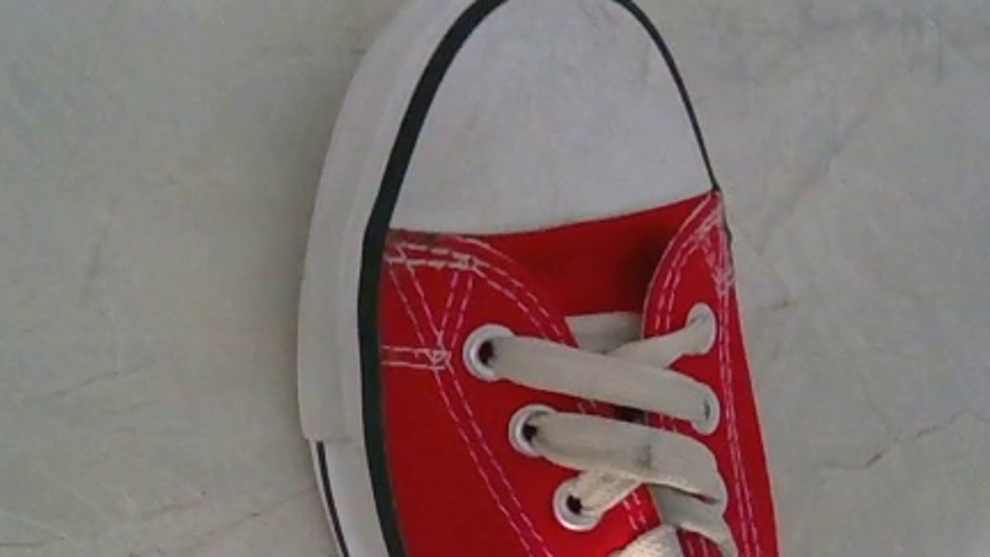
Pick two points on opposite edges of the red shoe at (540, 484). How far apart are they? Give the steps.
Real size ≈ 8.8 cm
Endpoints: (338, 546), (759, 418)
Size in pixels = √((759 − 338)² + (546 − 418)²) = 440 px
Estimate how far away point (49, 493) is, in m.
0.153
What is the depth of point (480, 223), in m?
0.151
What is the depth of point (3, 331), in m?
0.150
